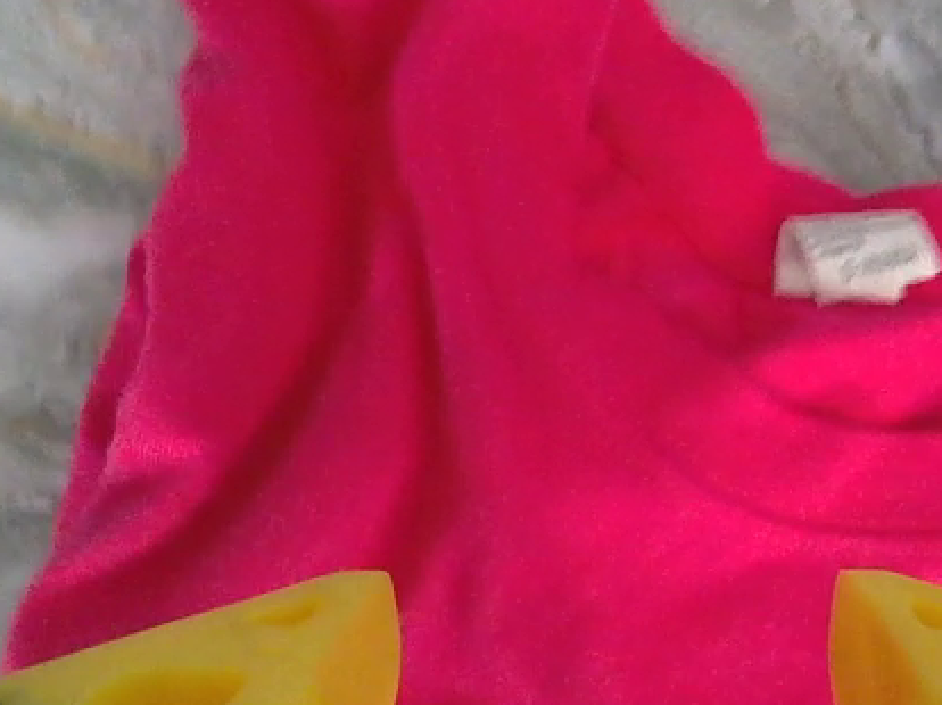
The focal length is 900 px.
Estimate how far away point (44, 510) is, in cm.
15.1
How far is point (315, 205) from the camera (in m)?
0.145
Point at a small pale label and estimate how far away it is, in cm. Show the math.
Pixel: (840, 255)
Edges: (777, 258), (940, 258)
Span in pixels = 940 − 777 = 163 px
True span ≈ 3.2 cm
Distance = focal length × true span / span in pixels = 900 × 3.2 / 163 = 17.7 cm
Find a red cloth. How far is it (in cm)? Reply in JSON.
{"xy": [456, 335], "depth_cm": 14.5}
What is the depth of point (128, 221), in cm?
15.8
